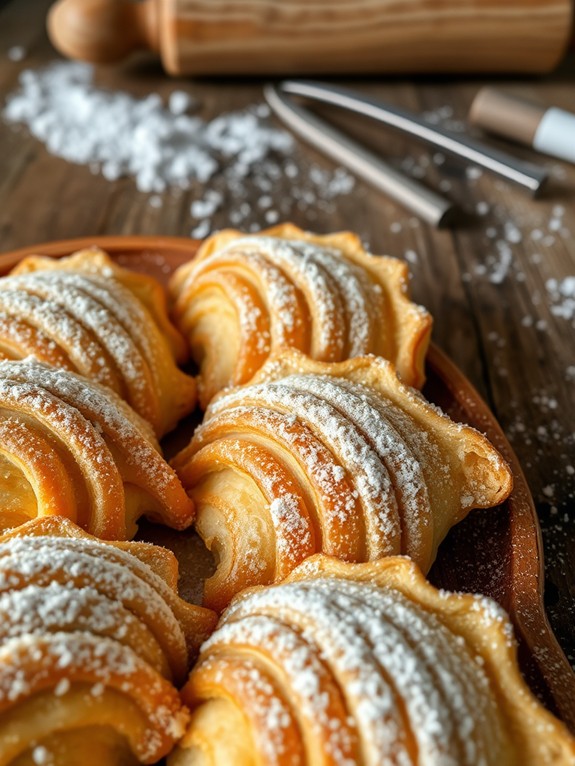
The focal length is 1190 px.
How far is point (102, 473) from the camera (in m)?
0.365
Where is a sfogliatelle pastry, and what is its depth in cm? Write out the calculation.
Pixel: (328, 470)
Edges: (184, 485), (499, 455)
Size in the image = √((499 - 184)² + (485 - 455)²) = 316 px
Real size ≈ 10.0 cm
Depth = focal length · real size / size in the image = 1190 · 10.0 / 316 = 37.7 cm
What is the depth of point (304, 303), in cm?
43.2
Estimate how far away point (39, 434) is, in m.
0.364
